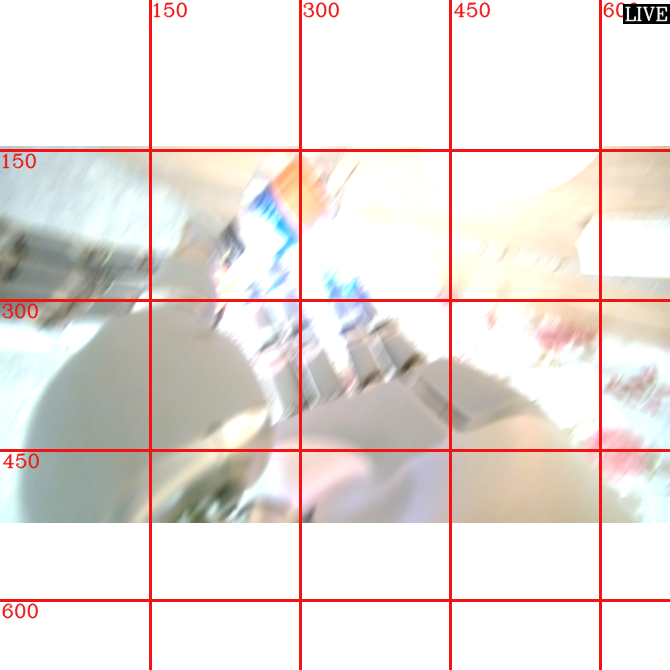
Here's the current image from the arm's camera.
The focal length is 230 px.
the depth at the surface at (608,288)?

28.2 centimeters

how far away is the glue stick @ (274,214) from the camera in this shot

10.3 centimeters

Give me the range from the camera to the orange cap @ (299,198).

10.2 centimeters

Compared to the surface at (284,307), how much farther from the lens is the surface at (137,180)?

52.6 centimeters

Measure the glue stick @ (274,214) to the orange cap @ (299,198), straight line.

1.3 centimeters

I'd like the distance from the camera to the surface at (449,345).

54.0 centimeters

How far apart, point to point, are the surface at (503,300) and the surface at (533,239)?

25.7 centimeters

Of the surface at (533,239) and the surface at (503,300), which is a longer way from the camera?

the surface at (503,300)

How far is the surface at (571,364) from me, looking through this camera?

44.8 centimeters

